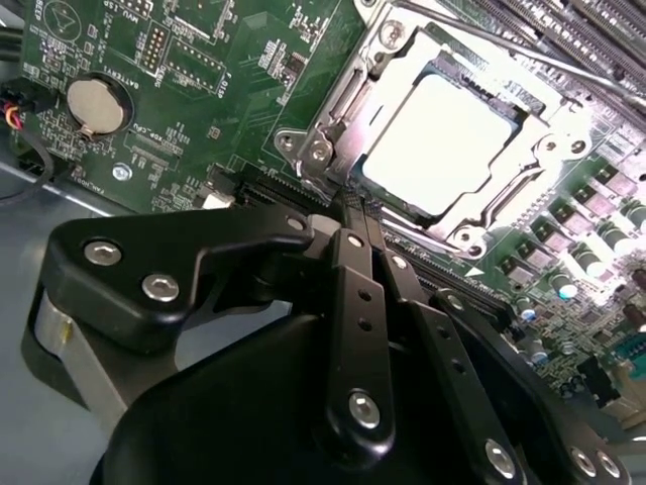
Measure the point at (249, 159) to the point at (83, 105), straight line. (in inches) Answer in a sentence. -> A straight line from the point at (249, 159) to the point at (83, 105) would be 2.4 inches long.
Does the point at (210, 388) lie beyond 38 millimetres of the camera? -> Yes
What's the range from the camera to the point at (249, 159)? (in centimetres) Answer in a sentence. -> The camera is separated from the point at (249, 159) by 15.8 centimetres.
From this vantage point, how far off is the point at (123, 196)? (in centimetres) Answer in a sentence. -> From the viewpoint of this photo, the point at (123, 196) is 17.0 centimetres away.
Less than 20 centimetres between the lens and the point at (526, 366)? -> Yes
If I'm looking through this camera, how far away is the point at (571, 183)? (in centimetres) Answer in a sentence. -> From the lens, the point at (571, 183) is about 15.7 centimetres away.
